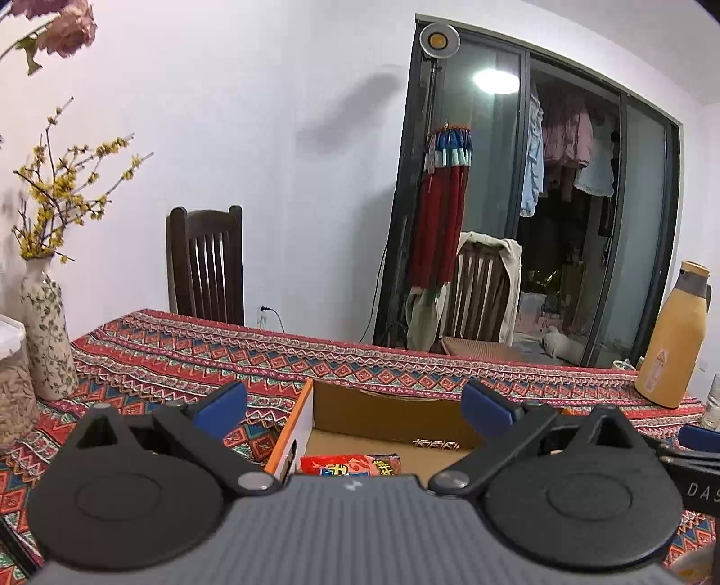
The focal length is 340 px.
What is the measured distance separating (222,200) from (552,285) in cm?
369.8

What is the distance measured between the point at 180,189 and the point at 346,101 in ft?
4.260

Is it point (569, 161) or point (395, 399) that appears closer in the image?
point (395, 399)

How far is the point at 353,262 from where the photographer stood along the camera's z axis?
1.903 metres

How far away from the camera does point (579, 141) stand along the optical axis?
204.5 cm

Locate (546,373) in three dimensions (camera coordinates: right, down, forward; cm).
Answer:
(40.0, 15.3, 61.4)

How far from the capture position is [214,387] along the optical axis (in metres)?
0.435

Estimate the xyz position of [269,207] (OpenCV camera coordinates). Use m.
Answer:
(-0.399, -0.432, 1.497)

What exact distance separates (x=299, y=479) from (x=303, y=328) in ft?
6.393

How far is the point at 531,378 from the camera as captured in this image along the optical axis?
23.13 inches

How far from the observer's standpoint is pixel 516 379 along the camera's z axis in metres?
0.579

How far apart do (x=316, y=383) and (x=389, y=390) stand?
6.46 inches

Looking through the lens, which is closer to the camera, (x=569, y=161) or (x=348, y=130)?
(x=348, y=130)

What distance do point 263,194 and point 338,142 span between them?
62.3 cm

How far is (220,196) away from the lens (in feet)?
3.244

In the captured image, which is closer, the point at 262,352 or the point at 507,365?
the point at 262,352

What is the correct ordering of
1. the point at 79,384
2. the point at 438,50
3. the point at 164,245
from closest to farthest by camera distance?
the point at 79,384 < the point at 164,245 < the point at 438,50

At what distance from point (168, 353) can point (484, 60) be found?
91.21 inches

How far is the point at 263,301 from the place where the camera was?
63.70 inches

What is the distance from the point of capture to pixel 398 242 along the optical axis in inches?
69.12

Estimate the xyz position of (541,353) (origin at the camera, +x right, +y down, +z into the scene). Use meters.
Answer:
(1.680, 0.475, 2.686)

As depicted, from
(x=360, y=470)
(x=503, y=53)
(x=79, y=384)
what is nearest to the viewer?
(x=360, y=470)

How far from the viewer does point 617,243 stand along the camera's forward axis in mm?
1851
